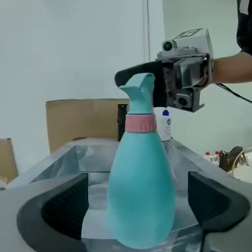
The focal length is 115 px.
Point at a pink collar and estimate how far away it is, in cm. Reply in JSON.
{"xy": [142, 124], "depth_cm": 11.7}
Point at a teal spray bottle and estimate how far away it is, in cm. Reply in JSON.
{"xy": [141, 181], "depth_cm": 10.7}
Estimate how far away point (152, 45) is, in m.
0.62
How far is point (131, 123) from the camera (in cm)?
11.9
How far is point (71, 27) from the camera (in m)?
0.55
